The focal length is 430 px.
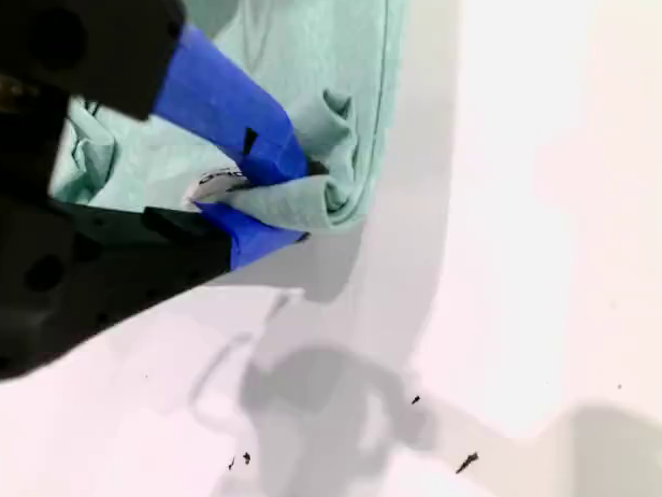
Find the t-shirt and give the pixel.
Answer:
(298, 55)

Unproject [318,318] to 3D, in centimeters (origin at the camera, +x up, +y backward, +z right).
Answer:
(-2.2, -13.2, -0.4)

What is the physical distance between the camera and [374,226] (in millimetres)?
121

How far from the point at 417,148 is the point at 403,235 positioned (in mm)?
23

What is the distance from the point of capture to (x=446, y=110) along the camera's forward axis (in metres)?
0.109

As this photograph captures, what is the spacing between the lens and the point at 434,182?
0.362 feet

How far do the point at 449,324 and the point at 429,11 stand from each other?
0.083 m

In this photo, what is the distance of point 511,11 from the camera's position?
0.330 feet

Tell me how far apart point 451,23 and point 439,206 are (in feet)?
0.156

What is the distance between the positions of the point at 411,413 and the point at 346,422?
0.071 ft

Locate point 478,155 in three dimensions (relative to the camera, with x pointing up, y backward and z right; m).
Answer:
(0.023, -0.104, 0.036)

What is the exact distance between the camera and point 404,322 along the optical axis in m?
0.113

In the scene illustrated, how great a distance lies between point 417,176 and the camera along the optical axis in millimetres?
114

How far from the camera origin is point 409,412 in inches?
4.41

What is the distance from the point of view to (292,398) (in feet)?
0.448
